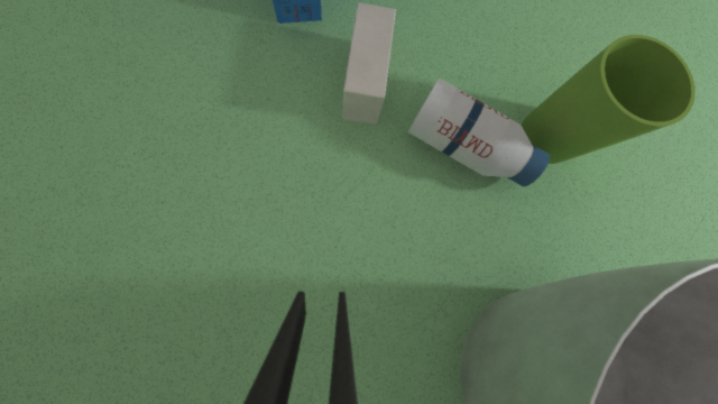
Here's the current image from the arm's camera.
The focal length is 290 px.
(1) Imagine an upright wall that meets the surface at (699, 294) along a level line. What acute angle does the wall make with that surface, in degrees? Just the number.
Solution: 10
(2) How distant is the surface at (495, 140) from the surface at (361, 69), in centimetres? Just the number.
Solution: 11
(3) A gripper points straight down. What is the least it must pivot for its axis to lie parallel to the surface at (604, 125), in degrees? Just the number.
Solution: 3
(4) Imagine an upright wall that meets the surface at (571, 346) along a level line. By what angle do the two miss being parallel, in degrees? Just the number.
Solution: 4
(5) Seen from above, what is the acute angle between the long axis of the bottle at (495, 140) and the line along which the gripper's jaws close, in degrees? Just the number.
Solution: 29
